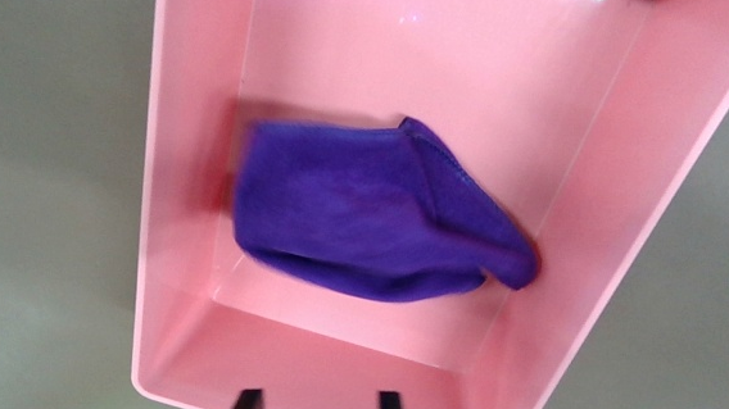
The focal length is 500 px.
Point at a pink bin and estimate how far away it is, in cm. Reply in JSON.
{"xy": [576, 60], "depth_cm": 29.4}
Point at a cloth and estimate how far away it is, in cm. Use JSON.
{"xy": [371, 214], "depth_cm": 31.5}
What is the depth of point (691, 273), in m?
0.35
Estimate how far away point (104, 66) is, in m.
0.33
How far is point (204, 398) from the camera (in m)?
0.32
